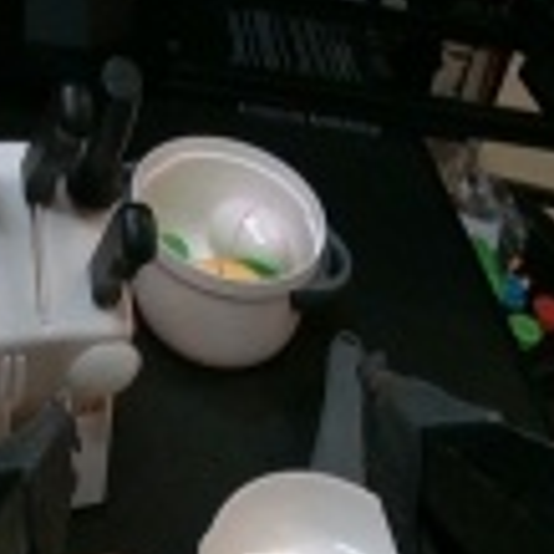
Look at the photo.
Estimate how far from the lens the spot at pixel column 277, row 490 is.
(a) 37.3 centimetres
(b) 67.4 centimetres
a
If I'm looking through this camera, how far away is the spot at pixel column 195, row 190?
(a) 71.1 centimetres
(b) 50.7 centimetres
b
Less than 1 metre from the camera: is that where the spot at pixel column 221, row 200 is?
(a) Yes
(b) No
a
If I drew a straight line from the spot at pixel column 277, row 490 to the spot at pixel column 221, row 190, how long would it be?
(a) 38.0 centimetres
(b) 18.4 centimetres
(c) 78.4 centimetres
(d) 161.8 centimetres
b
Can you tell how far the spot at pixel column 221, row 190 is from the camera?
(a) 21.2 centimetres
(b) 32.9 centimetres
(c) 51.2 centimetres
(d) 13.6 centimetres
c
